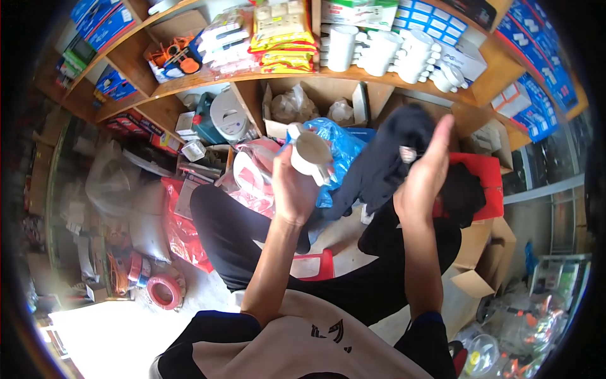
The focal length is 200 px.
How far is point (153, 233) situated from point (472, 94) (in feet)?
5.970

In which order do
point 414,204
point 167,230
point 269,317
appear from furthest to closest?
1. point 167,230
2. point 269,317
3. point 414,204

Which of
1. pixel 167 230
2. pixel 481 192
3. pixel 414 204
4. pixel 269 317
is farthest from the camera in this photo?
pixel 167 230

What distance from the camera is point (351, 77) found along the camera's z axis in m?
0.481

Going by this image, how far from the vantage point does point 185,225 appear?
0.899 metres

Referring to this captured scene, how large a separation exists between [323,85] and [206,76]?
51.0 centimetres

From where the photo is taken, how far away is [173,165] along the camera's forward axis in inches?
43.12

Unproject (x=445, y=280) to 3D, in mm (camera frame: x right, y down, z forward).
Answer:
(885, 564, 881)

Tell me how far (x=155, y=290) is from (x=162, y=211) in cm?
55.0

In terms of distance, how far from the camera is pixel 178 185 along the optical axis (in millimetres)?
892

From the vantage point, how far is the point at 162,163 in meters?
1.028

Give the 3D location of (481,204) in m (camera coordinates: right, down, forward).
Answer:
(0.608, 0.049, 0.455)

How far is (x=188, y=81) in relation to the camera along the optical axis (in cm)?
48.8

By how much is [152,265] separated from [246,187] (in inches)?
36.34

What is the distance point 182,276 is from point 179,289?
0.128 metres

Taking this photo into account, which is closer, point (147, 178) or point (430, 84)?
point (430, 84)

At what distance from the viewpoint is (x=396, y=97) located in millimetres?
727

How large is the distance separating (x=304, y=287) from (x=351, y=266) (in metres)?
0.564

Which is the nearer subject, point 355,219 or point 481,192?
point 481,192

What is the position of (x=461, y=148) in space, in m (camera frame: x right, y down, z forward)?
(0.759, -0.202, 0.696)

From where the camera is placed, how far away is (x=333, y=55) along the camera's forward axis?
1.385 feet

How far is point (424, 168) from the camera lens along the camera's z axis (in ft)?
0.580

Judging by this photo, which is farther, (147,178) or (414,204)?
(147,178)
